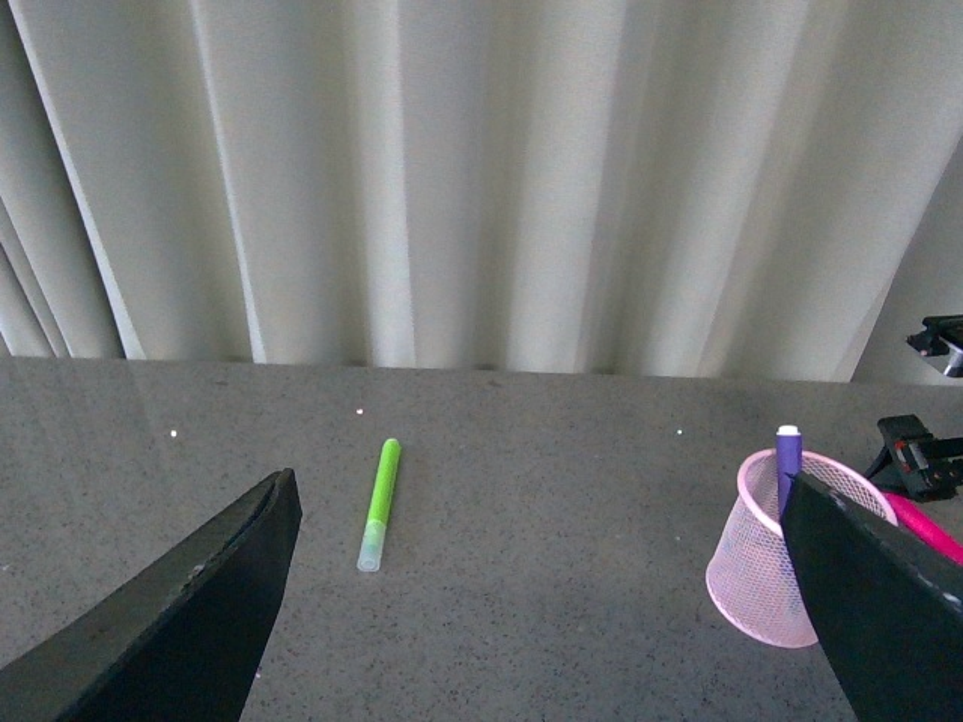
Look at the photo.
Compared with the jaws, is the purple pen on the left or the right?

right

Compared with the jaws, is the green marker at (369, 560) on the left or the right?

left

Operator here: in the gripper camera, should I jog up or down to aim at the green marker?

down

